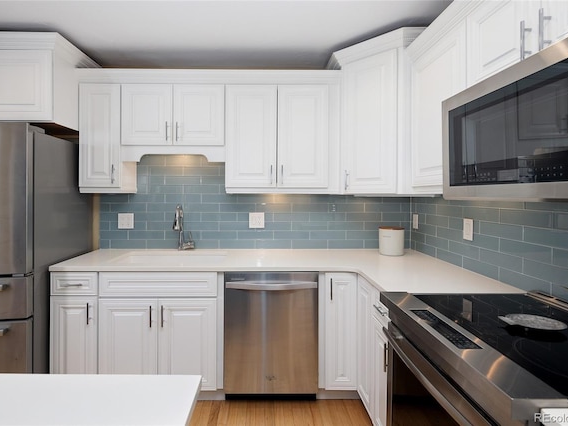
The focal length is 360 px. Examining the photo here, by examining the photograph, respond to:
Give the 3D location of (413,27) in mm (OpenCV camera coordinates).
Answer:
(787, -1129, 2193)

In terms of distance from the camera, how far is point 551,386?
76 centimetres

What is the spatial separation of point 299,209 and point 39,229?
5.71 feet

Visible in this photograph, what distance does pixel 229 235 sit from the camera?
2.85 m

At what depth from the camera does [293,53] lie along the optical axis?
259 cm

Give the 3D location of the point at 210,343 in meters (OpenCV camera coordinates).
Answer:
(-0.46, 0.81, 2.23)

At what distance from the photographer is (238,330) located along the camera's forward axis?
221 centimetres

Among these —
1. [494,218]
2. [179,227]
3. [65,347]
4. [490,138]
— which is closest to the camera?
[490,138]

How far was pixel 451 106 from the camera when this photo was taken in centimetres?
145

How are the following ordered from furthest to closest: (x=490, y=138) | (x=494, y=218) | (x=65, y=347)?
(x=65, y=347) → (x=494, y=218) → (x=490, y=138)

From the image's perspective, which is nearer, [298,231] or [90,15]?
[90,15]

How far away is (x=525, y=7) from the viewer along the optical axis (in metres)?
1.20

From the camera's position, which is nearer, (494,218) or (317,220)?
(494,218)

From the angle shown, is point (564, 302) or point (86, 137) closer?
point (564, 302)

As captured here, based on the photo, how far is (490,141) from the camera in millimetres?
1197

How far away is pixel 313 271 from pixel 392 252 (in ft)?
2.21

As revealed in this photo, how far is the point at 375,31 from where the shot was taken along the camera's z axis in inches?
90.1

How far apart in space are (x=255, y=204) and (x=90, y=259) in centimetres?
123

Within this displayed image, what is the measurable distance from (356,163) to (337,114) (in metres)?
0.39

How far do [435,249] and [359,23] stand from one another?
5.02 feet

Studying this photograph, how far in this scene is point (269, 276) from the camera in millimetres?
2224

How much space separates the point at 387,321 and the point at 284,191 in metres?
1.23

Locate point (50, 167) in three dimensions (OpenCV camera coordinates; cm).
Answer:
(-144, -28, 219)
